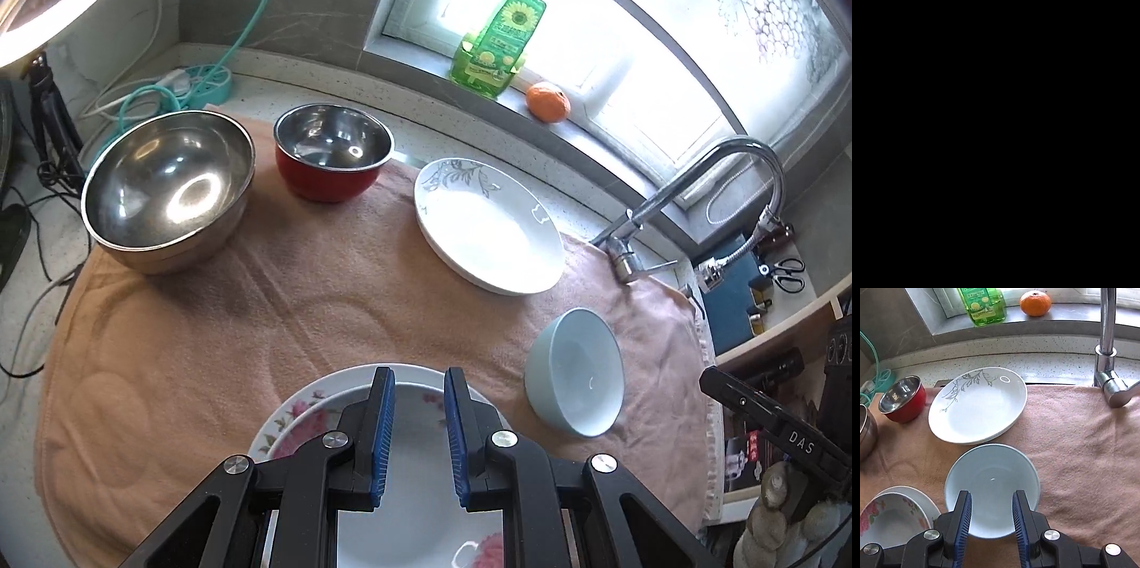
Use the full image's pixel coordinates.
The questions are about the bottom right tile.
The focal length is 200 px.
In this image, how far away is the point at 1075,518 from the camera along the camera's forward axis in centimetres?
22.2

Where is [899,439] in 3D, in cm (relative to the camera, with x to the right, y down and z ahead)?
(-20.7, 2.1, 38.3)

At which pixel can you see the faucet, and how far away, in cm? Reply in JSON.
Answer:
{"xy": [1111, 315], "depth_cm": 22.0}

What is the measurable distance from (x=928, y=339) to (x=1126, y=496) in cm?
61.2

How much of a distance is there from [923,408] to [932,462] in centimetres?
14.5

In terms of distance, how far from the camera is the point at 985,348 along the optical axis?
1.682 feet

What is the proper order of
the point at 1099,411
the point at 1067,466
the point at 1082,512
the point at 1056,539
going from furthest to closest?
1. the point at 1099,411
2. the point at 1067,466
3. the point at 1082,512
4. the point at 1056,539

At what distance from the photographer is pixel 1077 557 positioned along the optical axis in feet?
0.199

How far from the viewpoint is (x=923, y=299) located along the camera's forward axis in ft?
1.525

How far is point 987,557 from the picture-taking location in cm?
22.1

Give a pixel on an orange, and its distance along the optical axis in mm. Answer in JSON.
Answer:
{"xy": [1035, 303], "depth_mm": 390}

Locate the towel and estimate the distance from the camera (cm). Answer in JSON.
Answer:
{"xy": [1121, 466], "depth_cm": 24.1}

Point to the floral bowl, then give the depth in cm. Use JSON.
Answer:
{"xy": [892, 521], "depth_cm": 26.9}

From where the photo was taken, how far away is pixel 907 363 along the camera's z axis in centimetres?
62.3

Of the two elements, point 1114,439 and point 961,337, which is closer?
point 1114,439

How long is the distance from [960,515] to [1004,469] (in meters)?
0.156

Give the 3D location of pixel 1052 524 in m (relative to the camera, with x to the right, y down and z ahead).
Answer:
(0.068, 0.119, 0.227)

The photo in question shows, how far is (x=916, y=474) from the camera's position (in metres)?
0.325

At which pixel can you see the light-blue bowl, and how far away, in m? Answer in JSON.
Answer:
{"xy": [990, 479], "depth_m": 0.249}

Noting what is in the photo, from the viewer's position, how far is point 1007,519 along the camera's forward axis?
0.219m

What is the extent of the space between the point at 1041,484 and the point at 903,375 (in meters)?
0.578

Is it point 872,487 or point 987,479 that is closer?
point 987,479
